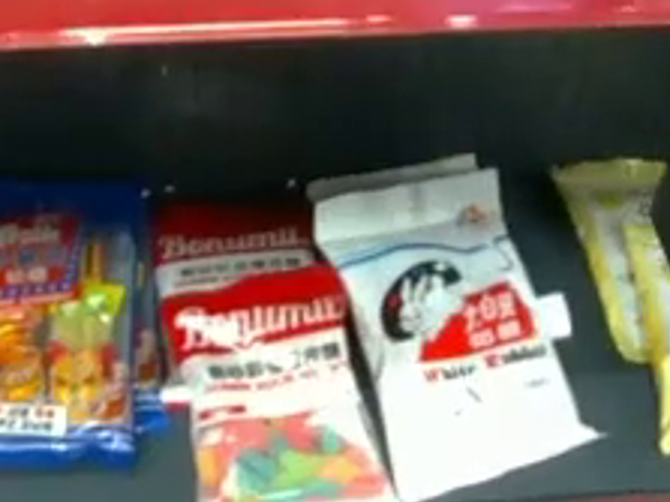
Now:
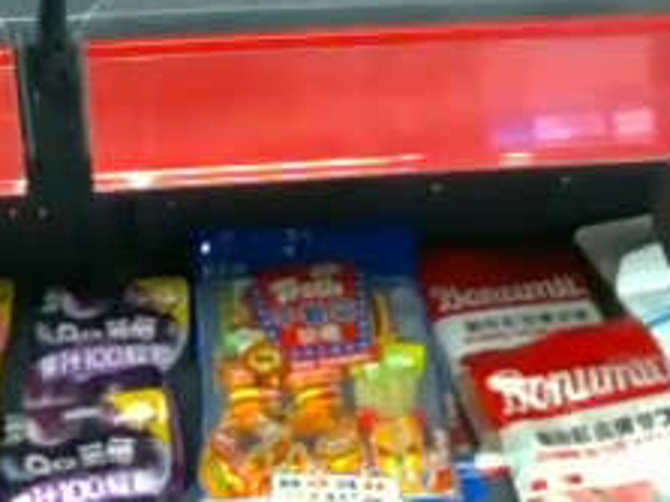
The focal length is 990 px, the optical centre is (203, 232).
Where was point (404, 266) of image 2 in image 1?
[131, 216]
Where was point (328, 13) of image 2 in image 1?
out of view
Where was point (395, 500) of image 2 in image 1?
[62, 426]
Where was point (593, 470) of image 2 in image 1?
[259, 401]
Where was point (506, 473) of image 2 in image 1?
[187, 405]
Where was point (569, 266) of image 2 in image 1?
[297, 218]
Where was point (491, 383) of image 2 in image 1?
[176, 320]
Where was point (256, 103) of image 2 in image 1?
out of view
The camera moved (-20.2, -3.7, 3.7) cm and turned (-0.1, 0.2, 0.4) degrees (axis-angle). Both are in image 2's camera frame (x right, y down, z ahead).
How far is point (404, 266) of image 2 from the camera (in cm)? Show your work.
Same point in image 1: (131, 216)
Lens distortion: small
Without the rotation = (131, 216) rotated by (0.1, -0.2, -0.4) degrees = (127, 215)
Parallax in x = 127 − 404 = -277 px
Pixels from centre = 127 − 203 = -76 px
Depth = (focal length × move right − pixels from centre × move ahead) ÷ parallax = (990 × (-20.2) − (-76) × 3.7) ÷ (-277) = (-19998 − (-281.2)) ÷ (-277) = -19716.8 ÷ (-277) = 71.2 cm
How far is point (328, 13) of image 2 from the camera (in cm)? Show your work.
Same point in image 1: out of view, so can't triangulate
Estimated depth ≈ 25.6 cm
